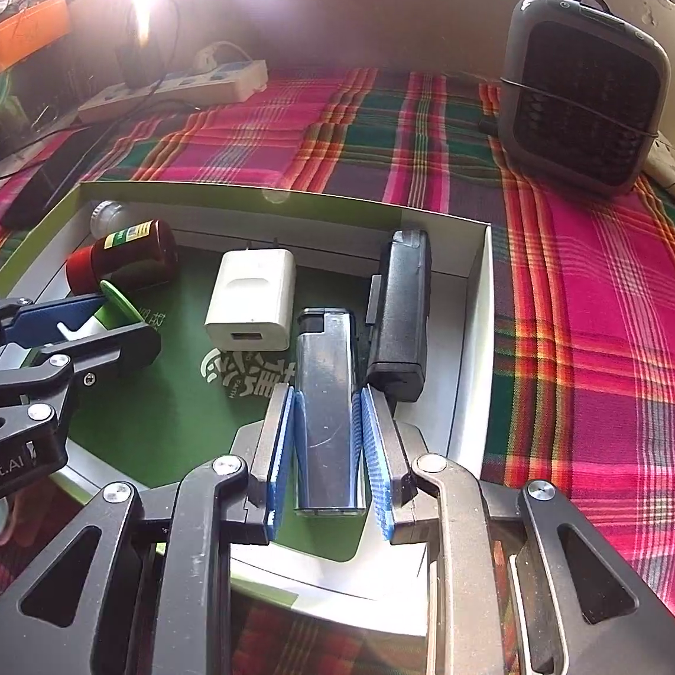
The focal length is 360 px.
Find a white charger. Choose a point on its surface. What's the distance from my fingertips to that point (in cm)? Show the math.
Where the fingertips would meet: at (326, 403), depth ≈ 12.9 cm
White charger: at (249, 315), depth ≈ 13.4 cm
Forward = object depth - fingertip depth = 13.4 - 12.9 = 0.5 cm
Right of the fingertips ≈ -2.9 cm
Down from the fingertips ≈ -3.2 cm
Straight-line distance = √(forward² + right² + down²) = √(0.5² + (-2.9)² + (-3.2)²) = 4.3 cm
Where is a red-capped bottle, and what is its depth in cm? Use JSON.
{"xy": [137, 257], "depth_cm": 15.2}
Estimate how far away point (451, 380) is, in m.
0.13
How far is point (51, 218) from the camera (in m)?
0.17
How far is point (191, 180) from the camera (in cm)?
23.4
